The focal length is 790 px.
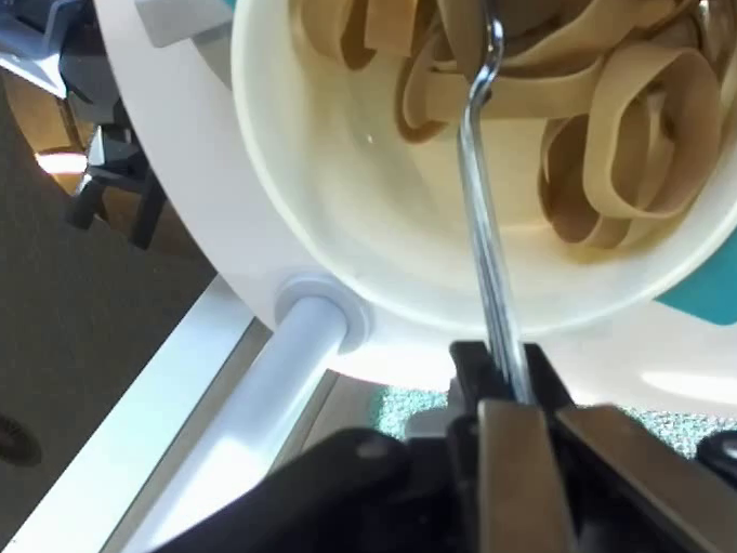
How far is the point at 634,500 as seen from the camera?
0.362ft

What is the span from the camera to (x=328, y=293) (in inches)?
13.00

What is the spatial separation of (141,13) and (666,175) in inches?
6.65

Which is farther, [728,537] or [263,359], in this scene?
[263,359]

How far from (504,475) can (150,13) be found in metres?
0.207

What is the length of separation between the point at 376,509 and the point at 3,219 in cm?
164.0

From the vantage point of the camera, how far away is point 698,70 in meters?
0.176

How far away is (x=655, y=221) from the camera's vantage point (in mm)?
191

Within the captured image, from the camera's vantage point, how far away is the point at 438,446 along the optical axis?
5.09 inches

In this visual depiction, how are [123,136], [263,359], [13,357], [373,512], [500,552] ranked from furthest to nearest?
[13,357], [123,136], [263,359], [373,512], [500,552]

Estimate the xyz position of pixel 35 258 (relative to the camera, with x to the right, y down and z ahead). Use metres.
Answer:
(-0.678, -0.037, 1.605)

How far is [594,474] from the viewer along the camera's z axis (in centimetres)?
12.3

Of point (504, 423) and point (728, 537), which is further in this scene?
point (504, 423)

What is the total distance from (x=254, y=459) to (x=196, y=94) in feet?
0.430

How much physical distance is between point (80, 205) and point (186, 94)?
0.718 m

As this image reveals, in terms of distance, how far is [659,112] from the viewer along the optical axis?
0.613 feet

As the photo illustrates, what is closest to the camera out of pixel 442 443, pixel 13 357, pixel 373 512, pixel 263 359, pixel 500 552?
pixel 500 552

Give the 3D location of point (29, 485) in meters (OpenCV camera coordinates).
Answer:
(-0.912, 0.563, 2.118)

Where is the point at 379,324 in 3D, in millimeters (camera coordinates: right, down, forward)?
(4, 20, 334)

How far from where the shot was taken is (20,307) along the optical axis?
67.11 inches

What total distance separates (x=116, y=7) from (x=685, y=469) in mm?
245

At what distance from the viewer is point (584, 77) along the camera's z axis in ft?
0.605

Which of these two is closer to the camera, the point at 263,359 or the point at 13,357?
the point at 263,359
